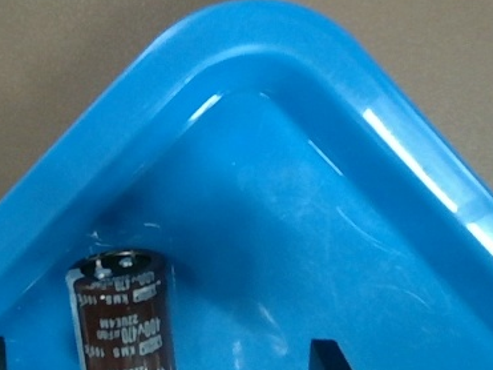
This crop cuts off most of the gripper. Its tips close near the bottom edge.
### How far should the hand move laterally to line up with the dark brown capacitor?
Left 0.9 cm

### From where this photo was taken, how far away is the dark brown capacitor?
14.6 cm

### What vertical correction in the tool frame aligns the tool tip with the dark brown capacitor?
Up 1.6 cm

